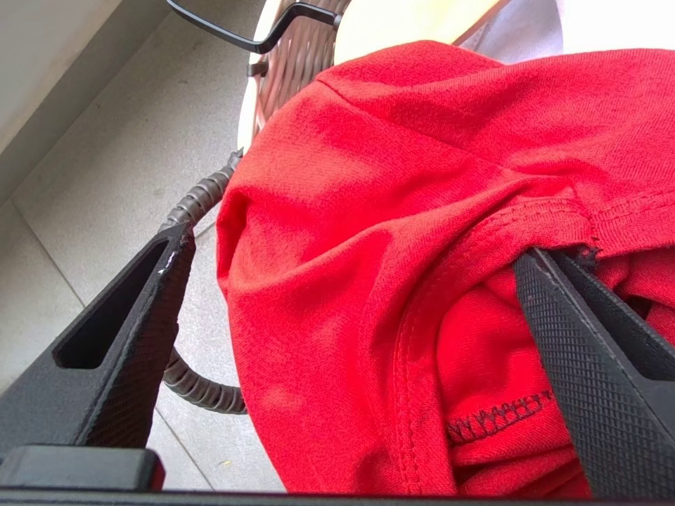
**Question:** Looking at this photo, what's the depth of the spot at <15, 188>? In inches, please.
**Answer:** 26.6 in

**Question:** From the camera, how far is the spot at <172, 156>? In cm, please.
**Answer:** 60.9 cm

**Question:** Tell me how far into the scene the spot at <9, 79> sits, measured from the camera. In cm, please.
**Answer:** 46.5 cm

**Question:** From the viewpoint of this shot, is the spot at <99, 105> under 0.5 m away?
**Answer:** no

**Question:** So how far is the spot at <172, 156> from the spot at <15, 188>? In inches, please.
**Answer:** 11.0 in

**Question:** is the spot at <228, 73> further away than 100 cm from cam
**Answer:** no

